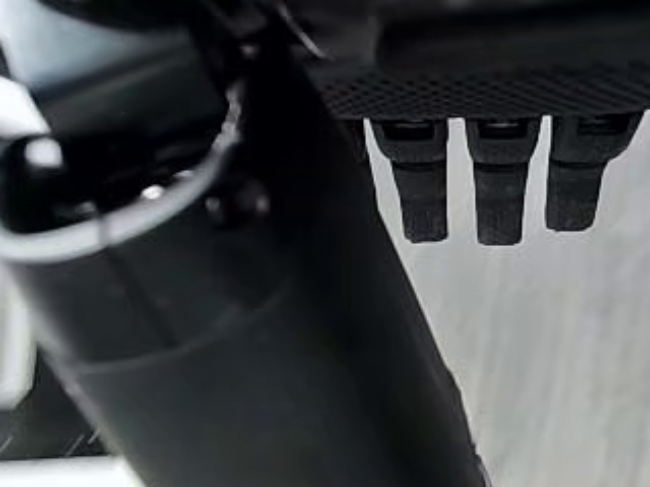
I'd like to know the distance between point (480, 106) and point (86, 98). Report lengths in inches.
2.0

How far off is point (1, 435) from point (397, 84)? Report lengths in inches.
43.2

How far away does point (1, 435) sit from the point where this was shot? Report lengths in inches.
40.0

